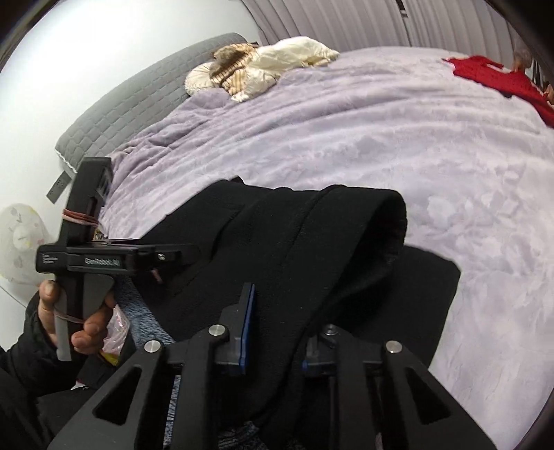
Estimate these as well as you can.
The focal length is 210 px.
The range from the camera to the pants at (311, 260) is 11 cm.
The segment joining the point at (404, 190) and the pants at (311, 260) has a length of 14 cm.
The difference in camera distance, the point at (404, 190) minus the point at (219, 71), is -61 cm.
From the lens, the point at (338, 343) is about 7 cm away.
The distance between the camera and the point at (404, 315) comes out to 11 cm.
